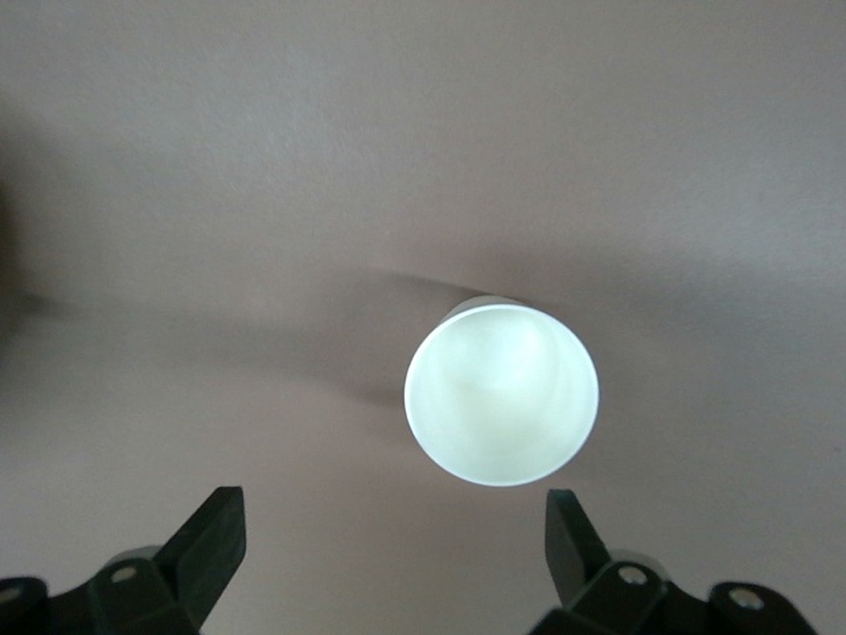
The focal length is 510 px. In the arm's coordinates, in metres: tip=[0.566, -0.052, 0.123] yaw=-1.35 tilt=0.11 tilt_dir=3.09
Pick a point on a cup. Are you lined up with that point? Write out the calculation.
Cup: pixel (501, 393)
Spot straight below the gripper: (415, 387)
Offset right in the image ≈ 0.048 m
Offset up in the image ≈ -0.001 m
Image right, in the arm's axes = (cos(yaw), sin(yaw)) = (cos(-1.35), sin(-1.35)) = (0.219, -0.976)
Image up, in the arm's axes = (-sin(yaw), cos(yaw)) = (0.976, 0.219)
Move = offset right · image right + offset up · image up = 0.048 · (0.219, -0.976) + (-0.001) · (0.976, 0.219) = (0.010, -0.047) m
Goal = tip + move = (0.566, -0.052) + (0.010, -0.047) = (0.576, -0.099) m
Distance to move = √(0.010² + (-0.047)²) = 0.048 m
Lined up (within 0.02 m)? 0.048 ≥ 0.02, so no
